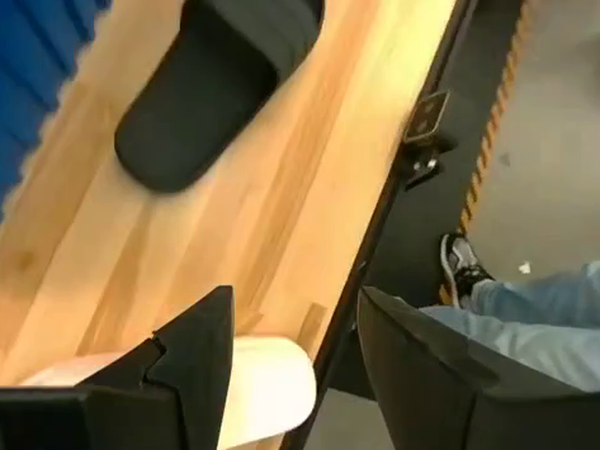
### How do I reposition the tool tip sideways and up or down so it's aimed at the pink slide at 269,380? Roughly is fine.
3 millimetres left; 168 millimetres down.

### What's the approach-axis offset to the pink slide at 269,380 from the fingertips? Roughly is fine.
170 millimetres.

